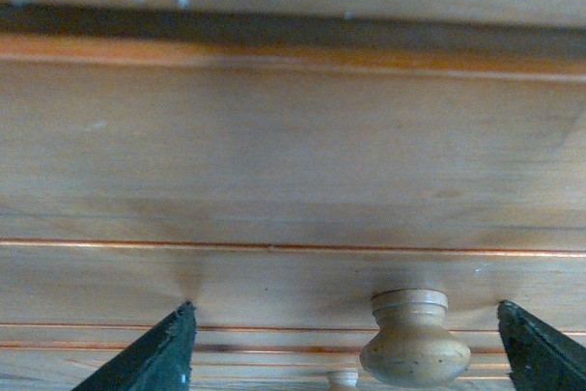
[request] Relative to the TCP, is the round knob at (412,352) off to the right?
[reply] Yes
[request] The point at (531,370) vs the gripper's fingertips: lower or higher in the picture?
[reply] Lower
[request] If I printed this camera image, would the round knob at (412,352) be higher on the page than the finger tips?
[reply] No
